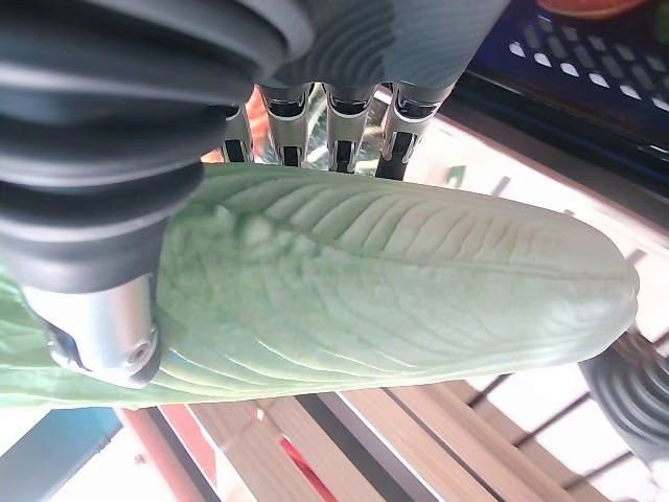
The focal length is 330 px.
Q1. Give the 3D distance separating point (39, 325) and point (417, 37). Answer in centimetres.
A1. 11.6 cm

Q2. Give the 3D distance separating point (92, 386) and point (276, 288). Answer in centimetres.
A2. 5.9 cm

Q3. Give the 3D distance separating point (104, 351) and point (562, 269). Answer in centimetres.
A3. 14.1 cm

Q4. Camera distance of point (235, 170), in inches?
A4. 4.2 in

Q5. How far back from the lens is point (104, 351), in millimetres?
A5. 80 mm

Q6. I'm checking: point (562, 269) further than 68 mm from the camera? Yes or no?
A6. yes

